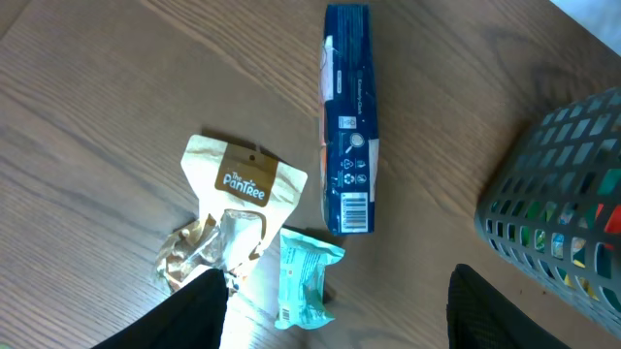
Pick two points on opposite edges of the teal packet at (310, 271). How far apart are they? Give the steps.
Actual size ≈ 11.2 cm
Opposite edges: (307, 328), (312, 238)
Size in the image = √((312 − 307)² + (328 − 238)²) = 90 px
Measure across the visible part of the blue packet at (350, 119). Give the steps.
Actual size ≈ 6.7 cm
Opposite edges: (321, 120), (377, 119)
Size in the image = √((377 − 321)² + (120 − 119)²) = 56 px
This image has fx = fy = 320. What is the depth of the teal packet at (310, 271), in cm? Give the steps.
Distance = focal length × actual size / size in the image = 320 × 11.2 / 90 = 39.8 cm
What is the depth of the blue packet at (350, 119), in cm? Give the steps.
Distance = focal length × actual size / size in the image = 320 × 6.7 / 56 = 38.3 cm
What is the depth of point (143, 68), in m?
0.405
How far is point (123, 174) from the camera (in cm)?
40.3
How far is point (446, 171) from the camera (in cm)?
45.3
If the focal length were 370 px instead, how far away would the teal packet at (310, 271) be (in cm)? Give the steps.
Distance = focal length × actual size / size in the image = 370 × 11.2 / 90 = 46.0 cm
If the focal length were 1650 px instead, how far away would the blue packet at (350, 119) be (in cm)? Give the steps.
Distance = focal length × actual size / size in the image = 1650 × 6.7 / 56 = 197.4 cm
